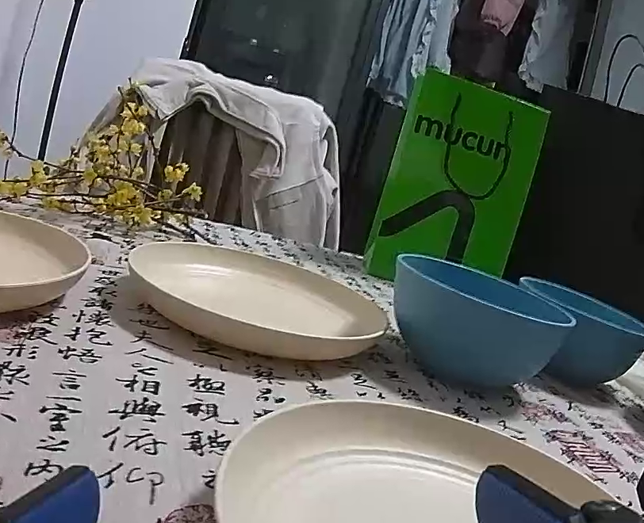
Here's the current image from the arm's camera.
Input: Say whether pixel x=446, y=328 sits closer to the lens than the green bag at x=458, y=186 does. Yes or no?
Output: Yes
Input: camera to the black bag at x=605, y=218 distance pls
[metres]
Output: 0.757 metres from the camera.
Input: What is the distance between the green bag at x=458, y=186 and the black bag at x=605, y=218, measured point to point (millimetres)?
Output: approx 223 millimetres
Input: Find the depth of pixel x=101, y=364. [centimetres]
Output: 30.0 centimetres, roughly.
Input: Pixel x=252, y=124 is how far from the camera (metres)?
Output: That's 1.359 metres.
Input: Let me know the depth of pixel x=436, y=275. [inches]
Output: Close to 20.5 inches.
